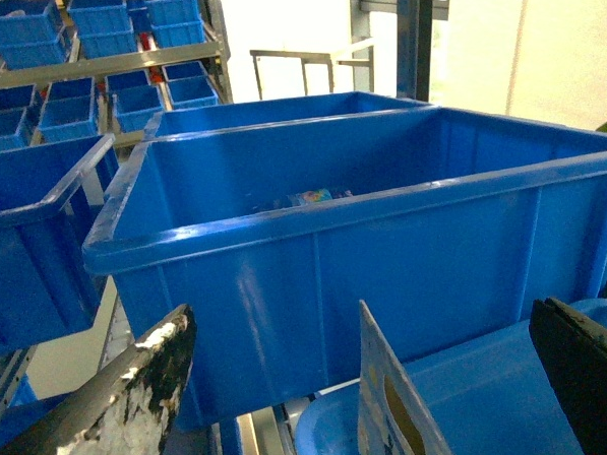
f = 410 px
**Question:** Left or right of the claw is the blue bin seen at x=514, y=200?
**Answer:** right

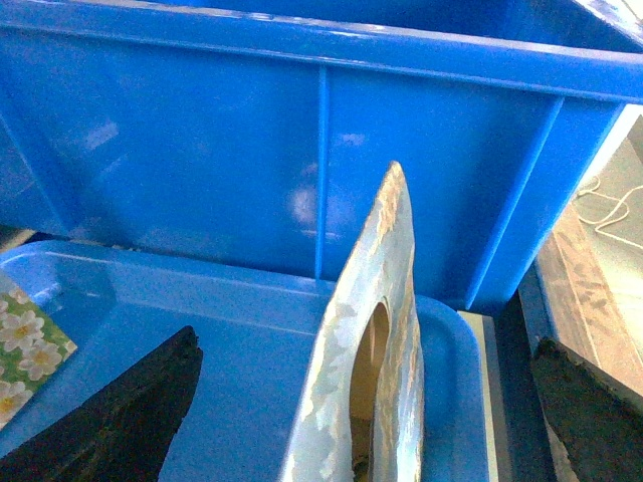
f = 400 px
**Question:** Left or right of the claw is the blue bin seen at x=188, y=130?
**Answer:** left

